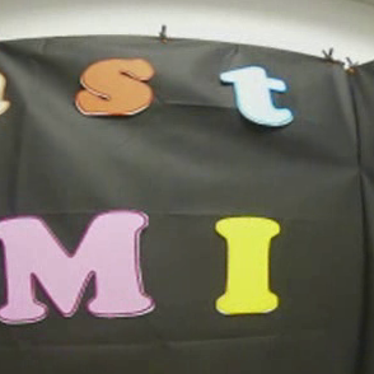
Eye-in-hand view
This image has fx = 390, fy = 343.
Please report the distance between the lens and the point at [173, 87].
1.081 m
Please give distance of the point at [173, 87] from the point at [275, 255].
0.610 m
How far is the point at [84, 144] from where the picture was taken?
0.975 m
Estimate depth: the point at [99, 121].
1.015 m
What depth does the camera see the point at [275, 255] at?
0.981 m
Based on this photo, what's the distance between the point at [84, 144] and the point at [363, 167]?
0.803 m
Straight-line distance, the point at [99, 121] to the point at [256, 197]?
0.476 m
